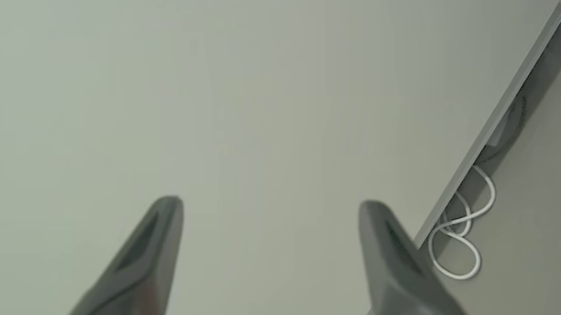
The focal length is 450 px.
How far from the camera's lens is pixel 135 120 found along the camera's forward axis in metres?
0.688

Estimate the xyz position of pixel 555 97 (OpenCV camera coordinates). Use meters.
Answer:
(0.434, -0.095, 0.714)

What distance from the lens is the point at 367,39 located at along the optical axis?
0.664 meters

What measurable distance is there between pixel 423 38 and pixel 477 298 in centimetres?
42.8

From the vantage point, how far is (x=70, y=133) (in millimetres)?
689

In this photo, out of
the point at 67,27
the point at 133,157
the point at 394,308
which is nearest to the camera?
the point at 394,308

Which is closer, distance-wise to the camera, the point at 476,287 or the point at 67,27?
the point at 67,27

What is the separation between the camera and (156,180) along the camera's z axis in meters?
0.733

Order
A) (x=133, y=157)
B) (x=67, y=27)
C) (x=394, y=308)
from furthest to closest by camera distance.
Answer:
1. (x=133, y=157)
2. (x=67, y=27)
3. (x=394, y=308)

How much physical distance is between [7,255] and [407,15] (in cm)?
77.7

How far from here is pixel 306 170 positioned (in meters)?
0.745

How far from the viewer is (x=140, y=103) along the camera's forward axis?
26.68 inches

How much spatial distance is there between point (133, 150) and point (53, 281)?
0.318 metres

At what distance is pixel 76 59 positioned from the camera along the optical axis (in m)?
0.645

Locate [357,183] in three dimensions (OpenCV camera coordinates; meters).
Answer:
(0.129, 0.045, 0.761)

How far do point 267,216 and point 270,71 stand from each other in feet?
0.828

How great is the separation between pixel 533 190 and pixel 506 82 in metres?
0.173

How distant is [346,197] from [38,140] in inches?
19.92

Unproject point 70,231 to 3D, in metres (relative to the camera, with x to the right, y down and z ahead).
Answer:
(-0.366, 0.128, 0.762)

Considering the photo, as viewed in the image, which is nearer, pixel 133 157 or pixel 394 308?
pixel 394 308

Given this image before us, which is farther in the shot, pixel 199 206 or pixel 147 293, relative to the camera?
pixel 199 206

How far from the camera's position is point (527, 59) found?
2.277 ft

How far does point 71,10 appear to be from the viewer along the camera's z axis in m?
0.618
